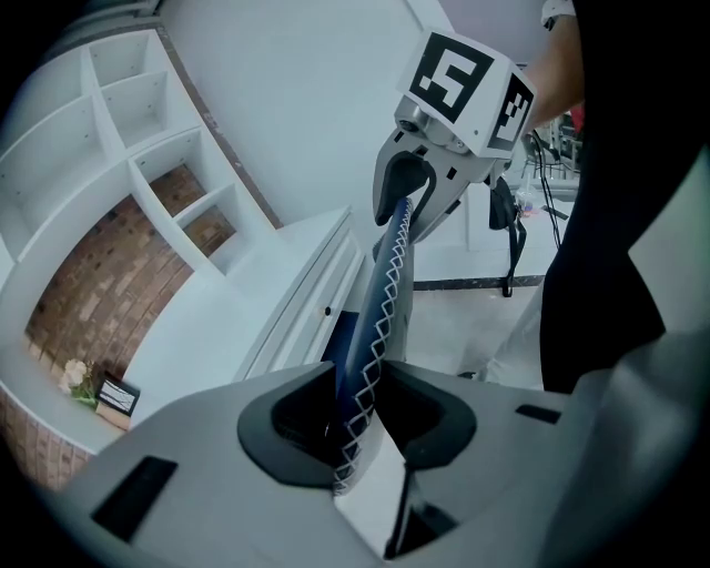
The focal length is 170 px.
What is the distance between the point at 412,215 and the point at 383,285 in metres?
0.098

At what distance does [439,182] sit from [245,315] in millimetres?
347

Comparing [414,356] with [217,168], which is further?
[414,356]

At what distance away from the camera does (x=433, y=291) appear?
1.017m

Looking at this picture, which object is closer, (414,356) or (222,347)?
(222,347)

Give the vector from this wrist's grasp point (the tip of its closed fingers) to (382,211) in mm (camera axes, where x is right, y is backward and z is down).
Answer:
(29, -82, -140)

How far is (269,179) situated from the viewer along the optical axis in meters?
0.812

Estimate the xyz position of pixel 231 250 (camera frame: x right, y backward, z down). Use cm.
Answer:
(-54.7, -65.5, -14.5)

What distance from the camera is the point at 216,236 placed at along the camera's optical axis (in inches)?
26.53

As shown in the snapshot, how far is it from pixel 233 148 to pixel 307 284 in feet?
3.462

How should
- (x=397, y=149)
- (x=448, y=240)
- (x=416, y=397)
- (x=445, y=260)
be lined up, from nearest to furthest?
1. (x=416, y=397)
2. (x=397, y=149)
3. (x=448, y=240)
4. (x=445, y=260)

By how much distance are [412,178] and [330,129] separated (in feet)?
2.146

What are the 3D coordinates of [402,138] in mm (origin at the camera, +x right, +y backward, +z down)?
(51, -134, -146)

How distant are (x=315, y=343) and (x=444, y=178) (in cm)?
34.4

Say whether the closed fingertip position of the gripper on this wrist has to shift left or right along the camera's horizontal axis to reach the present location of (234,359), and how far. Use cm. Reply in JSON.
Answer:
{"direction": "left", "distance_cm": 18.4}

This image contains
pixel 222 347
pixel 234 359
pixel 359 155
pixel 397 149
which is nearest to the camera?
pixel 397 149

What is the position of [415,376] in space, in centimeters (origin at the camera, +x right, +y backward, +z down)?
(3.3, -7.6, 4.9)

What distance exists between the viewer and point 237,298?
335mm

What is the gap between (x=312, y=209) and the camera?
0.896 metres

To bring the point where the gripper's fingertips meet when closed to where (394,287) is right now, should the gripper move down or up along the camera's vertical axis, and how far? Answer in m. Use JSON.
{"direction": "up", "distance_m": 0.049}

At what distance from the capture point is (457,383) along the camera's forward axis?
0.063 metres

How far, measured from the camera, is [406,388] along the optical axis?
73mm

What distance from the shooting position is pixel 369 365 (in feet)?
0.309

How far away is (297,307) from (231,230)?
28.36 inches

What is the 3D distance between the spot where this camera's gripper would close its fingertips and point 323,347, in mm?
265

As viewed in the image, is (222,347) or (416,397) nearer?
(416,397)

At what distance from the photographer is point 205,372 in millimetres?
212
